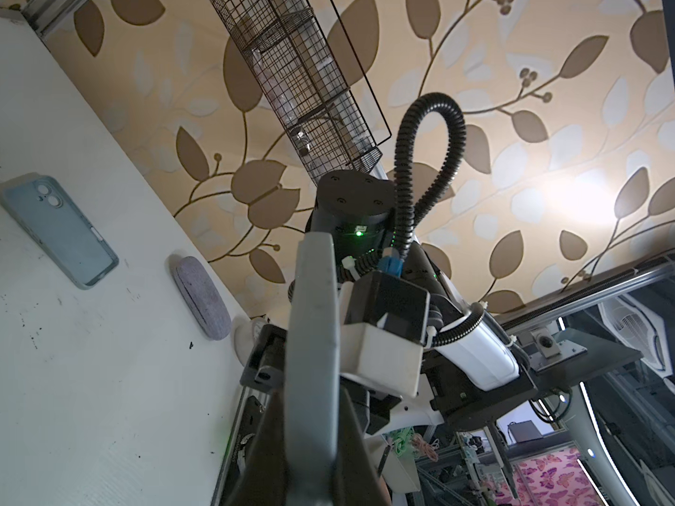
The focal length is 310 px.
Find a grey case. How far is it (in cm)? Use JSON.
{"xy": [38, 203], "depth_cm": 41.6}
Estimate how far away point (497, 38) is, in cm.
55.5
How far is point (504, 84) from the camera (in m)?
0.58
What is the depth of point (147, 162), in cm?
68.7
